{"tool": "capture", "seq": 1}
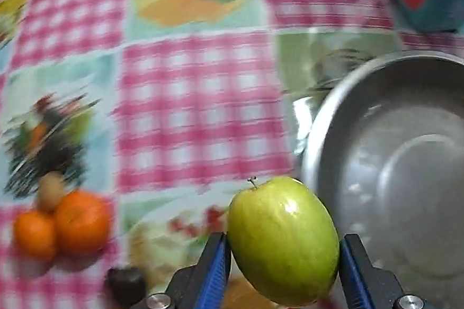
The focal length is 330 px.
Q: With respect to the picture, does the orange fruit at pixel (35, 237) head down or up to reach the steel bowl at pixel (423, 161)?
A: up
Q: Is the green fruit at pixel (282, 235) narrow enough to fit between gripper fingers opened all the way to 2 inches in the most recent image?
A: yes
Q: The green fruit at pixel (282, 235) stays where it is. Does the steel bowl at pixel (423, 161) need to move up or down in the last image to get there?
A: down
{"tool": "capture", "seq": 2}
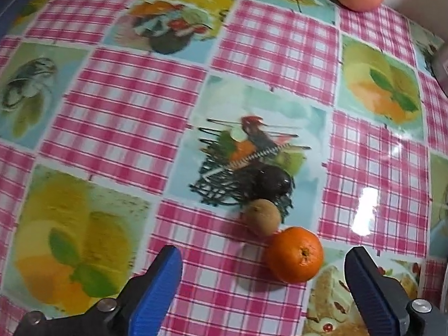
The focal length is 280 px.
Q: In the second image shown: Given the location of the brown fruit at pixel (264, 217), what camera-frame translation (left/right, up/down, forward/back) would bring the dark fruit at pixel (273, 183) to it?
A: 0.3 inches to the left, 0.9 inches down, 0.5 inches back
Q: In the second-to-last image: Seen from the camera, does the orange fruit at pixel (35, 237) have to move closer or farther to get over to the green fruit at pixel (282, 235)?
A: closer
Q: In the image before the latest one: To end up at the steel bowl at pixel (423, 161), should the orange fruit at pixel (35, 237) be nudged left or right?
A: right
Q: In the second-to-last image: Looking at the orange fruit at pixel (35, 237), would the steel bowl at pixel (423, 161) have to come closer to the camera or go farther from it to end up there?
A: closer
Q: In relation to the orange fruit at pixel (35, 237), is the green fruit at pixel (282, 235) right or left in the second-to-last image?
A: right
